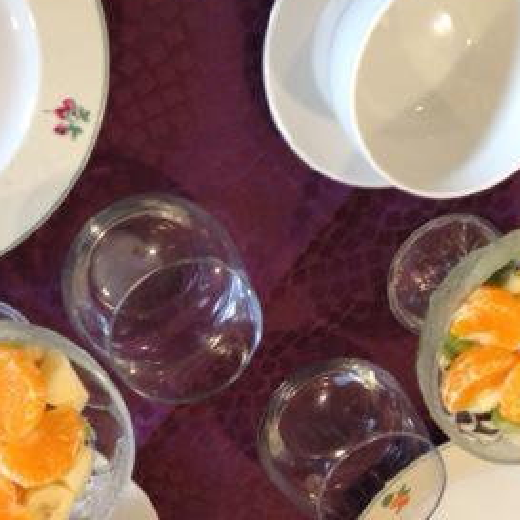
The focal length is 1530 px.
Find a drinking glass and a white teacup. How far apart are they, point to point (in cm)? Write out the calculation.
Drinking glass: at (162, 298), depth ≈ 75.6 cm
White teacup: at (452, 63), depth ≈ 72.3 cm
Gap in the image plane ≈ 17.7 cm
Depth gap = 75.6 - 72.3 = 3.3 cm
Total distance = sqrt(gap in the image plane^2 + depth gap^2) = sqrt(17.7^2 + 3.3^2) = 18.0 cm
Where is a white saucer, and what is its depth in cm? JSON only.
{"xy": [320, 16], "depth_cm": 71.5}
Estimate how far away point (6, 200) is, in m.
0.715
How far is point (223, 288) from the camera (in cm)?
74.5
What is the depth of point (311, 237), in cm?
76.6
